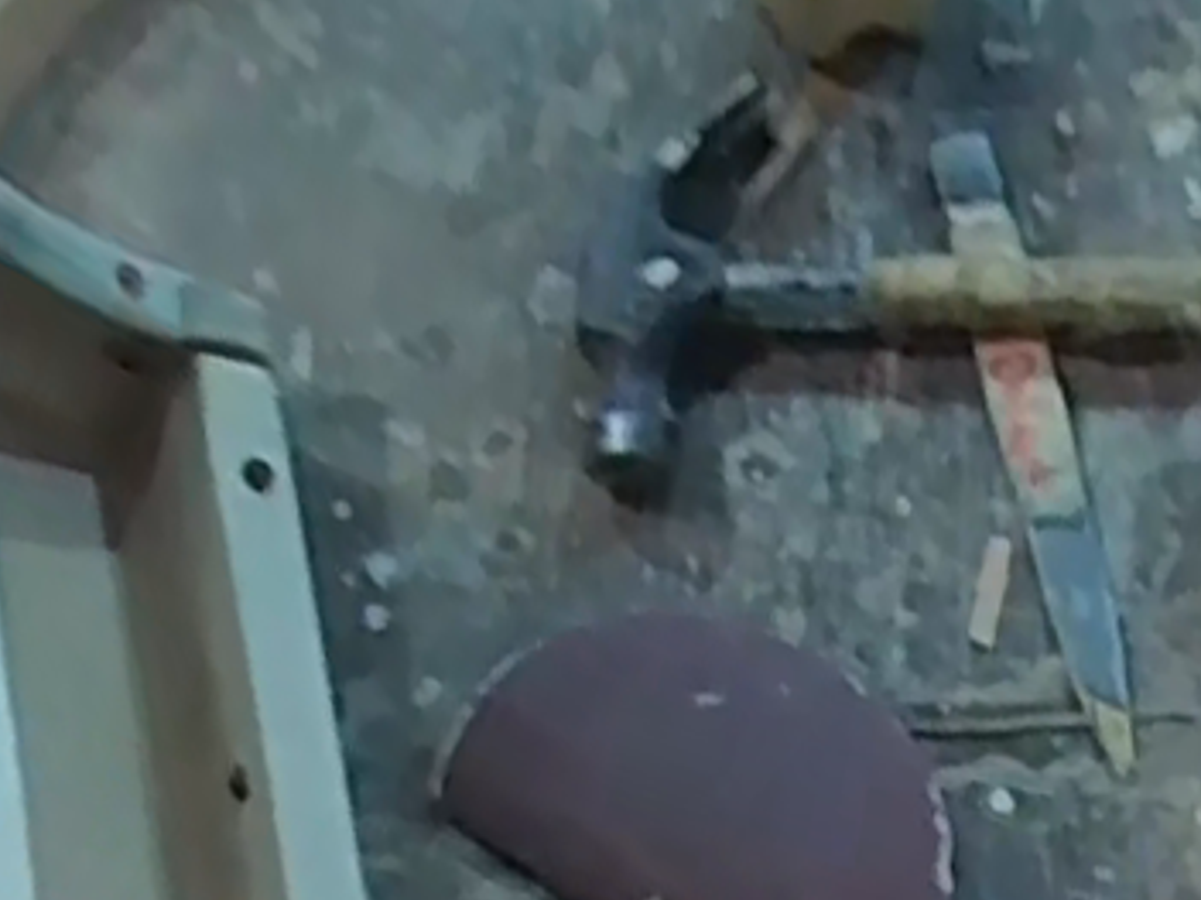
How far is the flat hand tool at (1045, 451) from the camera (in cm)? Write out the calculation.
Edge pixels: (949, 134), (1130, 768)
Real size across the line of sight: about 16.2 cm
Size in the image = sqrt((1130 - 949)^2 + (768 - 134)^2) = 659 px
Focal length: about 2110 px
Distance from the camera = focal length * real size / size in the image = 2110 * 16.2 / 659 = 51.9 cm
